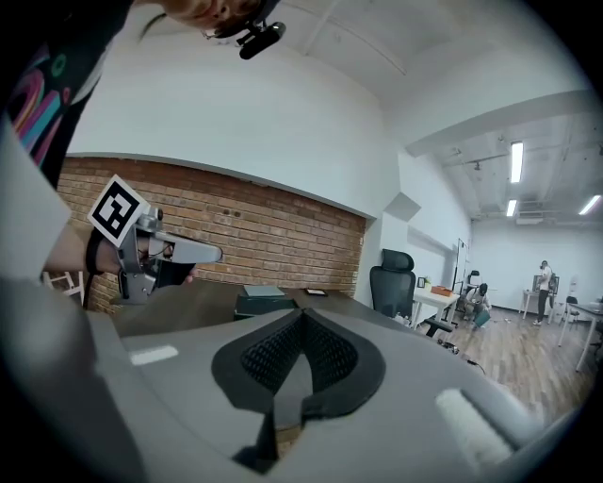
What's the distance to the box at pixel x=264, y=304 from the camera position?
0.516 metres
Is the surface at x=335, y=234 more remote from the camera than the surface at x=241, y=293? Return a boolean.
True
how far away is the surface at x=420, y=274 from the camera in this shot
1.758 metres
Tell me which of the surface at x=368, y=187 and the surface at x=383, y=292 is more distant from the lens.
The surface at x=368, y=187
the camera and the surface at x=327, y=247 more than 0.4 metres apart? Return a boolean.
True
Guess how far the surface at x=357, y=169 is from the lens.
1.047 metres
